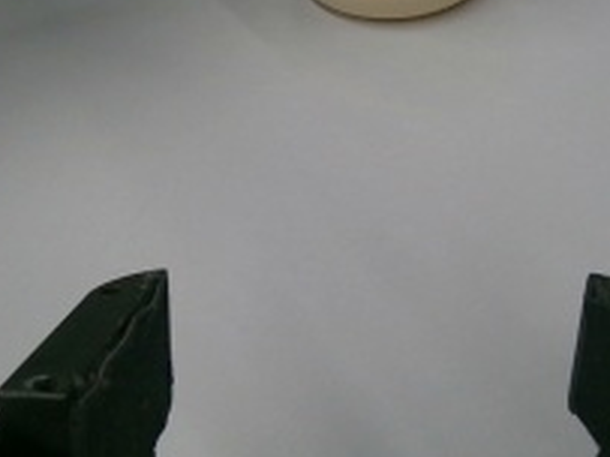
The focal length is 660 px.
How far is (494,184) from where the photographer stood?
0.794 feet

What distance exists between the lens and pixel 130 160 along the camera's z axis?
27.5 centimetres

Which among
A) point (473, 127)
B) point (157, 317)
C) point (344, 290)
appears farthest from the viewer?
point (473, 127)

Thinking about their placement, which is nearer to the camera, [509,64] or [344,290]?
[344,290]

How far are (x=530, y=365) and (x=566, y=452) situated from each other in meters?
0.028

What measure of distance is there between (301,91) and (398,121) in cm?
4.8

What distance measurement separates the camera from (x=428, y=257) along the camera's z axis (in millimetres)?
224

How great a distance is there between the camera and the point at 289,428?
0.188m

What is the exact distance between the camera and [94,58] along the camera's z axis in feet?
1.083

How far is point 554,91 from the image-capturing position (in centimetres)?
27.3

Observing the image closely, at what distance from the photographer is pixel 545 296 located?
0.680 feet

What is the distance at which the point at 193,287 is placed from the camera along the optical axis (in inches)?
8.92

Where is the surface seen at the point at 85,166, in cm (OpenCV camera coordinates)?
(-9.2, -2.6, 27.6)

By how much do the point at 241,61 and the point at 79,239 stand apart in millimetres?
119

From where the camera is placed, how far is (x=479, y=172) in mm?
247

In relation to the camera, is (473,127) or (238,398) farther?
(473,127)

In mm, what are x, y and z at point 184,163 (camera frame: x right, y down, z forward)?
(-49, -26, 270)

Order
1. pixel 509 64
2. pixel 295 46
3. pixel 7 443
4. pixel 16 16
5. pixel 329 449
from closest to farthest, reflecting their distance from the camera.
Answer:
pixel 7 443 → pixel 329 449 → pixel 509 64 → pixel 295 46 → pixel 16 16

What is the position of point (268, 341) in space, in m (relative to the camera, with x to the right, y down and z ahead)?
(-0.012, 0.036, 0.209)

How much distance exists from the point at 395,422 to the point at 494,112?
0.142 m

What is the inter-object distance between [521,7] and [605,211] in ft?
0.439

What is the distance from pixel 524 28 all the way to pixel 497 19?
14 mm
